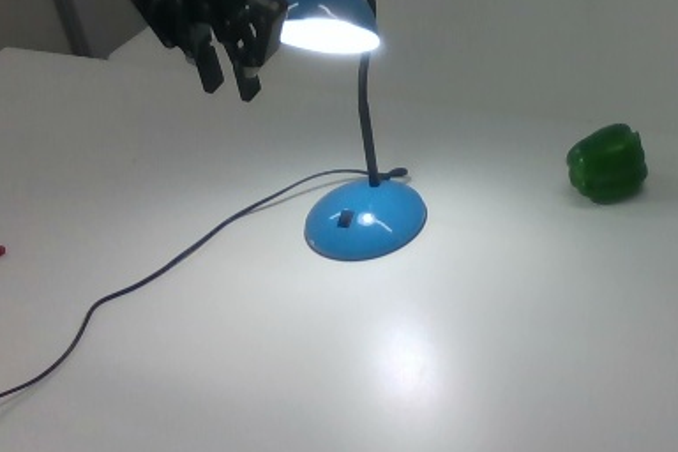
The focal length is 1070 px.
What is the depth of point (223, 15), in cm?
84.0
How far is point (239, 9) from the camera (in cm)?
83.4
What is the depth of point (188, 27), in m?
0.857
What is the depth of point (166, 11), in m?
0.881
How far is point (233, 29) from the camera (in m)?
0.861
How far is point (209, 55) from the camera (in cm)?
89.9
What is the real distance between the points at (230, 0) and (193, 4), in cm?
3.8
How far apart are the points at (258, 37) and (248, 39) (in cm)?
3.9
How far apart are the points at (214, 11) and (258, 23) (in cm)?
3.6
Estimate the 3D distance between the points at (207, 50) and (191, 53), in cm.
1.7
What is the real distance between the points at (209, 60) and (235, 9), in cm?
8.4
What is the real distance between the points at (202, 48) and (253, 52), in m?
0.063
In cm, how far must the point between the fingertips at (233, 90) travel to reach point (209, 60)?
3.3
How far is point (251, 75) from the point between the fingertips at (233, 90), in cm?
4.1
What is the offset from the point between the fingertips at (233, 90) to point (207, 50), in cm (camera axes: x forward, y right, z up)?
-1.6, -1.9, 3.3
